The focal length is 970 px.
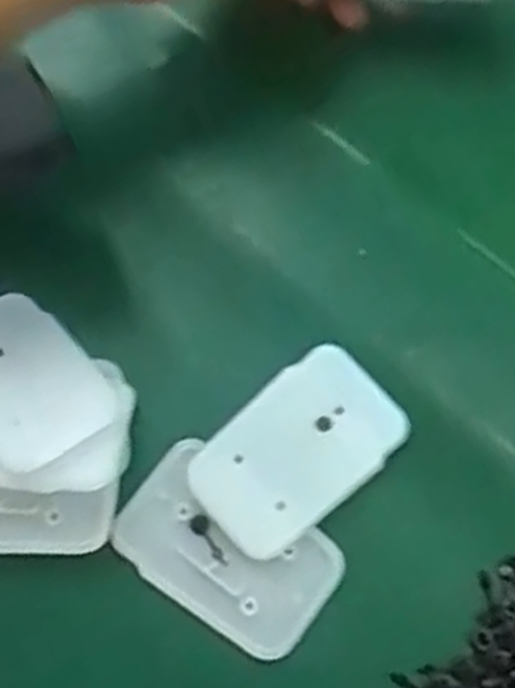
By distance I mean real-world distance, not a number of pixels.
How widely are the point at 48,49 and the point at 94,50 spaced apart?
0.017 meters

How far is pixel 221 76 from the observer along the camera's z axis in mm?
380

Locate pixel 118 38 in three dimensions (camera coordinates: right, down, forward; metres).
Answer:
(-0.052, -0.115, 0.366)

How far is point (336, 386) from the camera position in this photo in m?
0.329

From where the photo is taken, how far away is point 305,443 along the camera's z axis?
326 millimetres

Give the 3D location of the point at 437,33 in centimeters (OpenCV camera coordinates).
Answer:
(7.1, -12.3, 37.5)

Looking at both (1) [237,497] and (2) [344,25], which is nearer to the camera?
(1) [237,497]

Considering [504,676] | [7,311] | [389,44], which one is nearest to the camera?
[504,676]

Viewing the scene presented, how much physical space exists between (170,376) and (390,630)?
116mm

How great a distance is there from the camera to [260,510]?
1.055 feet

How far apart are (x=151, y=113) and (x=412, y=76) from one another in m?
0.105

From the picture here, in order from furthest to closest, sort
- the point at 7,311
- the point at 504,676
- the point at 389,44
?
the point at 389,44 > the point at 7,311 > the point at 504,676

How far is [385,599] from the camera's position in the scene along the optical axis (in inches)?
12.67

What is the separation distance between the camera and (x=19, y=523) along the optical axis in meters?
0.319

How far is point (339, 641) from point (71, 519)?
0.311 ft

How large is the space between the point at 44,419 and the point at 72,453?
1.6 cm

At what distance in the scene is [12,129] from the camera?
11.26 inches

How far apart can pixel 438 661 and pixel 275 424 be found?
92mm

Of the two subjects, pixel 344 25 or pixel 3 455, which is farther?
pixel 344 25

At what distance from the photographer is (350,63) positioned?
1.246 feet

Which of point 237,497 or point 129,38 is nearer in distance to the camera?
point 237,497

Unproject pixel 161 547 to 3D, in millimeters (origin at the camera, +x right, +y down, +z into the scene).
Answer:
(-30, 65, 322)

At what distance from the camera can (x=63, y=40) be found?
0.358 metres
